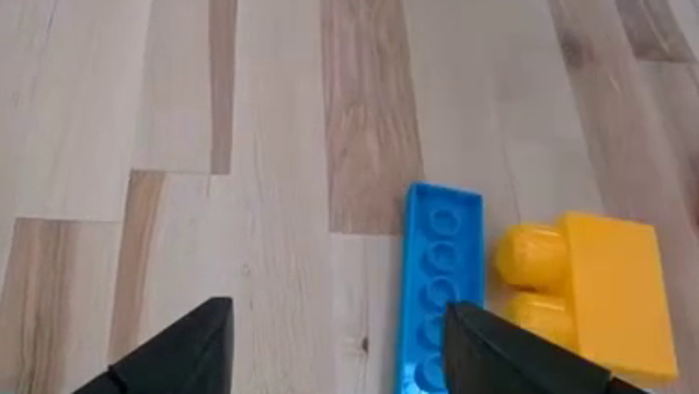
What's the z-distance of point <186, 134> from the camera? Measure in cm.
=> 27.1
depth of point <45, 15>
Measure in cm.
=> 28.6
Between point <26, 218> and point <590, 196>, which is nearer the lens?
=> point <26, 218>
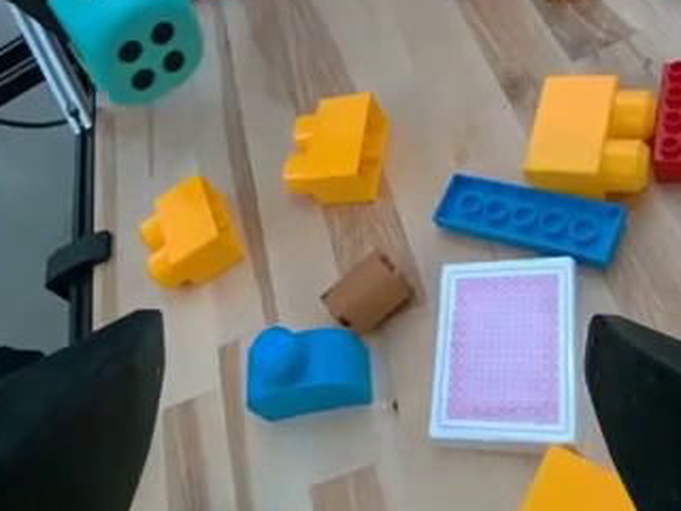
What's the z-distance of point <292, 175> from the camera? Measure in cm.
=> 43.9
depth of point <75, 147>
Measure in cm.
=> 60.1
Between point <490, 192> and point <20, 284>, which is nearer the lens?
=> point <490, 192>
